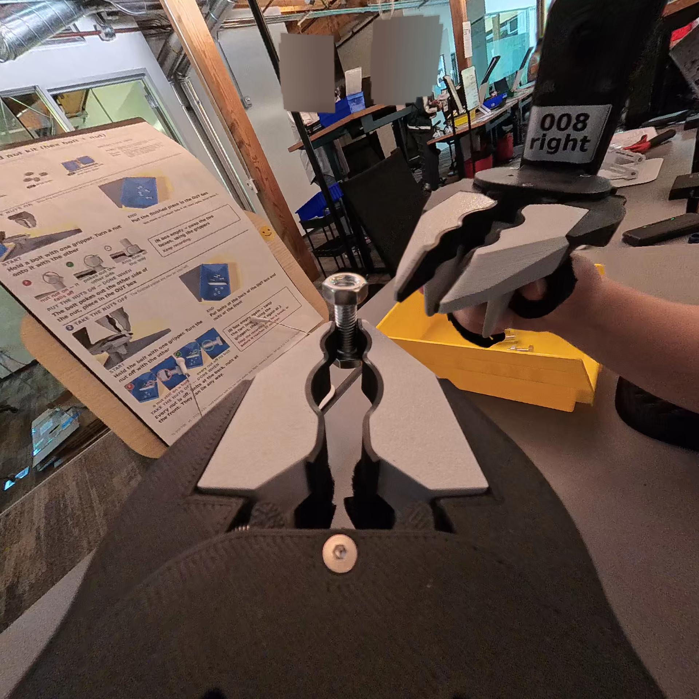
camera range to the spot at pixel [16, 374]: 496.7 centimetres
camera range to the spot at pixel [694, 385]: 23.3 centimetres
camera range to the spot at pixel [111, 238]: 36.2 centimetres
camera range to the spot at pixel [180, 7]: 212.6 centimetres
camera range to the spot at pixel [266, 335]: 44.8 centimetres
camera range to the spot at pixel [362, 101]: 209.0 centimetres
